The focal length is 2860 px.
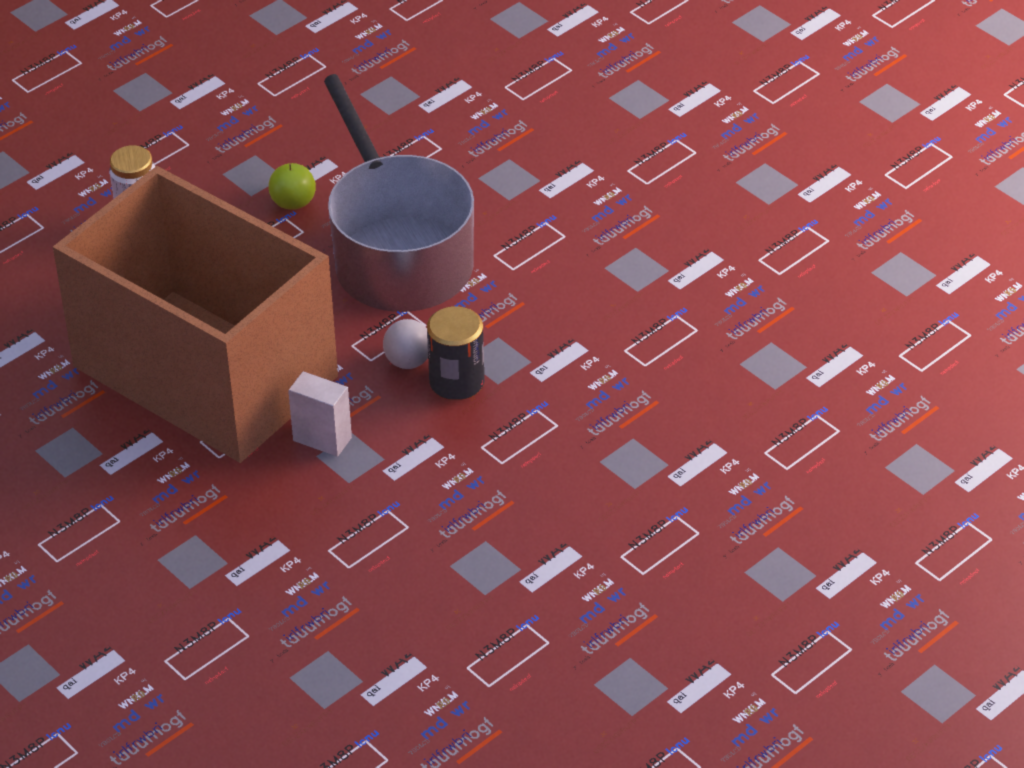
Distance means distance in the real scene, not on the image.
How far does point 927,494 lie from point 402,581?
0.69 m

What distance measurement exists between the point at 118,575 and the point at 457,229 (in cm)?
75.7

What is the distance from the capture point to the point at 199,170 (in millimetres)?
4157

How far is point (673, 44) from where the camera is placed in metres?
4.35

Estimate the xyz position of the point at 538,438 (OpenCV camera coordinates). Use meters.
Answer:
(0.035, 0.072, 3.770)

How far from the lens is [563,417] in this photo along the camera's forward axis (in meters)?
3.80

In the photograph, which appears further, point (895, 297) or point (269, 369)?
point (895, 297)

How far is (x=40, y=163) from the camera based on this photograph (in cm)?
417.3

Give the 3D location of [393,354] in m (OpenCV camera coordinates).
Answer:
(-0.158, -0.039, 3.826)

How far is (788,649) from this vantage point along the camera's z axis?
3512 millimetres

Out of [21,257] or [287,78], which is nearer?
[21,257]

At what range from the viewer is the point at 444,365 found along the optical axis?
3773 millimetres

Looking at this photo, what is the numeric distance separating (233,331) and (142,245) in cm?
32.3

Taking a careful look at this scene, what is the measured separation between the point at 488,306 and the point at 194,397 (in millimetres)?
461

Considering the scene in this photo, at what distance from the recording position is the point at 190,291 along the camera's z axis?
155.27 inches

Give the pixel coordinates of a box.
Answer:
[320, 413]

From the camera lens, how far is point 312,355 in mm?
3777

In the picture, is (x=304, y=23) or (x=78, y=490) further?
(x=304, y=23)

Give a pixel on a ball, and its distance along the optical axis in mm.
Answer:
(406, 344), 3817 mm
